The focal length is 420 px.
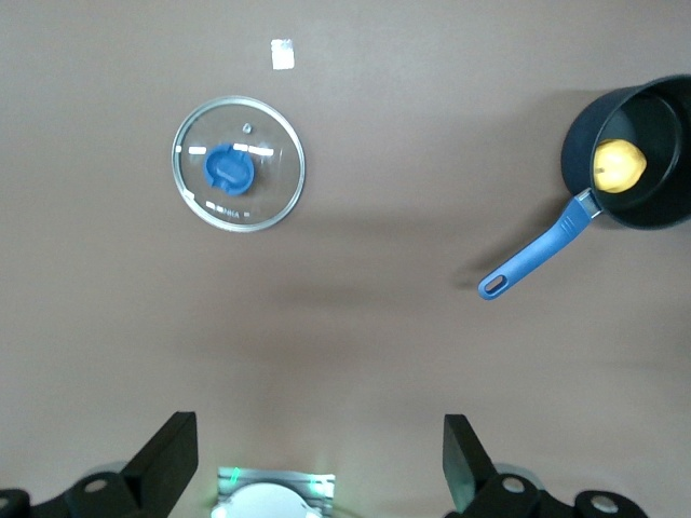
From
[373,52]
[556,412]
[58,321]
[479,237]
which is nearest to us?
[373,52]

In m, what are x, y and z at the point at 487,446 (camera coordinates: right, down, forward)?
(0.229, 0.302, 0.687)

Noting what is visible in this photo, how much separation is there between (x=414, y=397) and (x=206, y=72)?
1.788 feet

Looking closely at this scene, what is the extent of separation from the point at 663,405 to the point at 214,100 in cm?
81.0

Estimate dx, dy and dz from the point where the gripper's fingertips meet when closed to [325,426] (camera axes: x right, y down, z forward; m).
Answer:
(-0.027, 0.201, 0.510)

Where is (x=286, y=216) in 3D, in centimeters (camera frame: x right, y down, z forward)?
(-8.4, -6.4, 56.7)

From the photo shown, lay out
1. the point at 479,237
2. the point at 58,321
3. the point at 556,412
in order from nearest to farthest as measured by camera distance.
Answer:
1. the point at 479,237
2. the point at 58,321
3. the point at 556,412

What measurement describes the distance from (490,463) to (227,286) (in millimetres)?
528

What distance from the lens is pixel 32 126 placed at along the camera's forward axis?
530 mm

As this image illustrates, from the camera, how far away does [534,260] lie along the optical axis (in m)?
0.487

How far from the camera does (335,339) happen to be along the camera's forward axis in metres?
0.625

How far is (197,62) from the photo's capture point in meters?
0.508

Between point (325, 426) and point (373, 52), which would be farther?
point (325, 426)

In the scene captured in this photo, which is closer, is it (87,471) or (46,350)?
(46,350)

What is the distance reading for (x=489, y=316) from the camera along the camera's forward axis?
614 mm

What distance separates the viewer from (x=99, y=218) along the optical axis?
567 millimetres

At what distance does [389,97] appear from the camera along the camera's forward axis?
521 millimetres

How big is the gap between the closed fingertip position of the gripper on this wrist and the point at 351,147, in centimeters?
43.2

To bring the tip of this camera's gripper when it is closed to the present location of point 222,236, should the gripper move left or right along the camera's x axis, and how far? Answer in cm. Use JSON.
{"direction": "left", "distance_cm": 16.3}

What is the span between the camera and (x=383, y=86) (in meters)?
0.517

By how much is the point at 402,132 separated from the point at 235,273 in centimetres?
29.8

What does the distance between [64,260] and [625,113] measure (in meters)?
0.778

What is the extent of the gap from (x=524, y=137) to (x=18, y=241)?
698 millimetres

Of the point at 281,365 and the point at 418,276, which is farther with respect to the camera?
the point at 281,365

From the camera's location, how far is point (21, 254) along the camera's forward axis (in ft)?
1.911

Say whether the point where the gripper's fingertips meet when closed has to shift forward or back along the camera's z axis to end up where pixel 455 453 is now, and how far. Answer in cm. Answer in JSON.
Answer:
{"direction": "back", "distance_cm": 3.3}

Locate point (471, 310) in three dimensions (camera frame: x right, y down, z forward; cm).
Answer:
(17.9, 6.8, 61.1)
